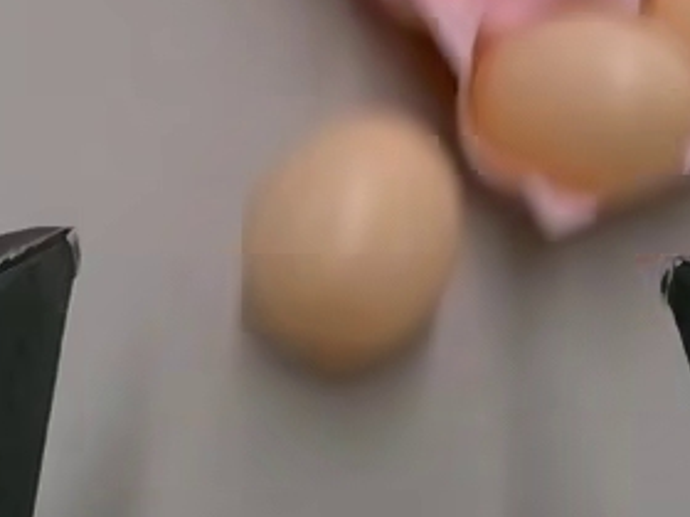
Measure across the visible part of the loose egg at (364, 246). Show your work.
True size ≈ 4.0 cm
Edges: (254, 191), (446, 287)
Size in the image = √((446 − 254)² + (287 − 191)²) = 215 px
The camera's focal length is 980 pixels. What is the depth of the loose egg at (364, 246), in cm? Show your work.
Distance from the camera = focal length × true size / size in the image = 980 × 4.0 / 215 = 18.2 cm
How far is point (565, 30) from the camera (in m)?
0.20
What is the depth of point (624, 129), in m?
0.19
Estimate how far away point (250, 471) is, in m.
0.17
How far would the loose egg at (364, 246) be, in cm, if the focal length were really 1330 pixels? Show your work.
Distance from the camera = focal length × true size / size in the image = 1330 × 4.0 / 215 = 24.7 cm
